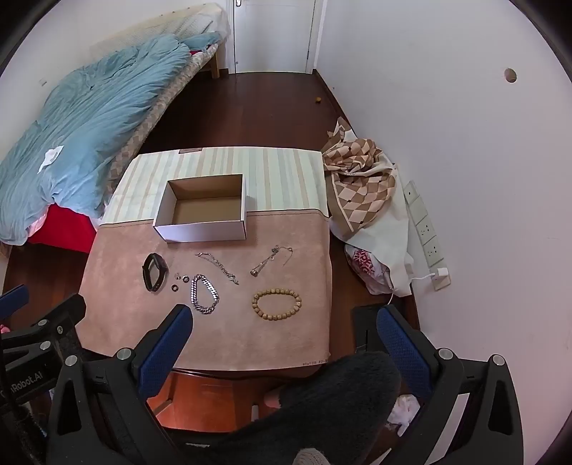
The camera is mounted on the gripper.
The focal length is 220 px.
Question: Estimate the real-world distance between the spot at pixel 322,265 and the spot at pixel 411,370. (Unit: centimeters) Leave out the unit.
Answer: 36.9

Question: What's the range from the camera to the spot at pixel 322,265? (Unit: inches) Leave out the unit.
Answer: 17.2

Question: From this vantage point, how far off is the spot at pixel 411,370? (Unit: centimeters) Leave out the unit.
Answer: 7.0

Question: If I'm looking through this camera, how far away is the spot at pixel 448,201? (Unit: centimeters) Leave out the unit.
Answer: 57.7

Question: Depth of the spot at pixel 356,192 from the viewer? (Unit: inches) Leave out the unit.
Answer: 34.2

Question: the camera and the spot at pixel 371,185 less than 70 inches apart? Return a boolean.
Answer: true

